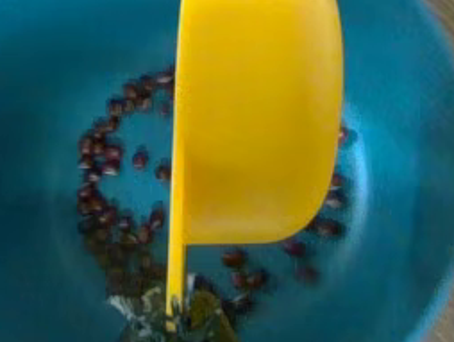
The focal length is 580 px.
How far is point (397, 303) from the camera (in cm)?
16.1
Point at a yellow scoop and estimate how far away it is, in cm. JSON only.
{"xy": [260, 29], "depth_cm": 10.8}
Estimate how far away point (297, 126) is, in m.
0.108
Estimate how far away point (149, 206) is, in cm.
23.0
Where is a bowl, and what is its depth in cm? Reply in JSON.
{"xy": [70, 33], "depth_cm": 22.6}
